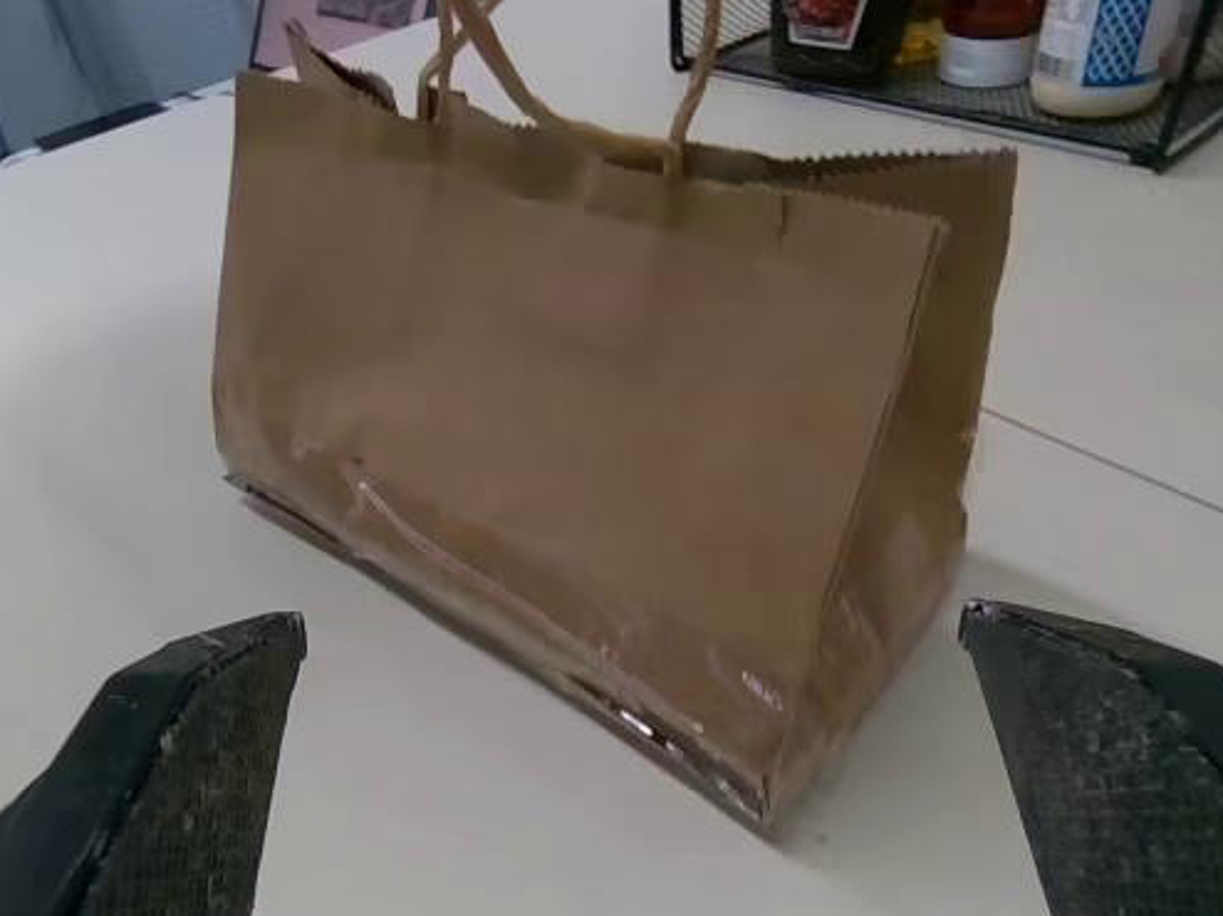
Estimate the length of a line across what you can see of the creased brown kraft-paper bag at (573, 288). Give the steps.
Physical size ≈ 23.0 cm
Endpoints: (248, 77), (962, 541)
Apparent size = √((962 − 248)² + (541 − 77)²) = 852 px
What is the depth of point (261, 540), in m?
0.31
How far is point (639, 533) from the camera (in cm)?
21.4
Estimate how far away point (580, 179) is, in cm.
21.7
